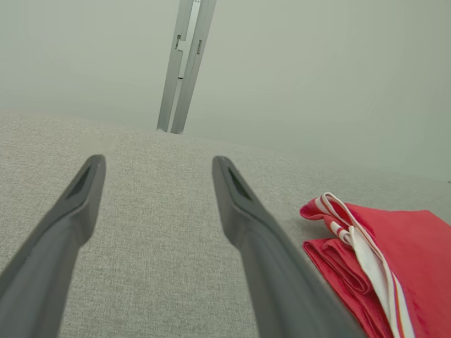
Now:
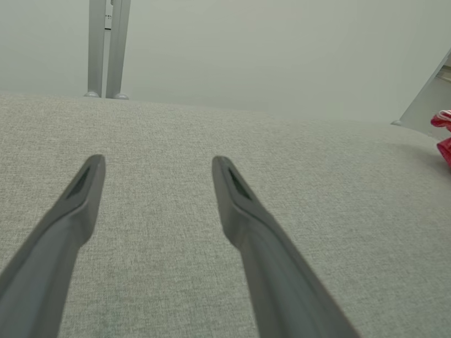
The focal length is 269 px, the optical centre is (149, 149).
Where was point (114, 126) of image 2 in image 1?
[192, 155]
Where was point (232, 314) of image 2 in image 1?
hidden
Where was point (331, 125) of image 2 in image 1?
[372, 174]
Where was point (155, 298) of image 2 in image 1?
[228, 259]
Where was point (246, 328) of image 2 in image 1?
hidden
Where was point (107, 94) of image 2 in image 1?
[172, 133]
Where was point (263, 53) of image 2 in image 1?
[313, 108]
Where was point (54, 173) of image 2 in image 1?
[157, 179]
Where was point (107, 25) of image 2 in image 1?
[180, 76]
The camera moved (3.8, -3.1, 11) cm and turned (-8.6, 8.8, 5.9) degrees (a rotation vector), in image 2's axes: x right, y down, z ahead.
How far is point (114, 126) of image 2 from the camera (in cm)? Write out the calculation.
In image 1: (192, 155)
Lens distortion: small
With the camera's turn undone = (192, 155) rotated by (8.6, -8.8, -5.9) degrees = (149, 112)
Disparity in x = 149 - 114 = 35 px
Pixels from centre = 149 - 149 = 0 px
Depth = (focal length · move right - pixels from centre · move ahead) / disparity = (269 · 3.8 - 0 · 11) / 35 = (1022.2 - 0) / 35 = 1022.2 / 35 = 29.2 cm
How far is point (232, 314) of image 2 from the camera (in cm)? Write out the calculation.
In image 1: hidden, so can't triangulate
Estimated depth ≈ 15.6 cm
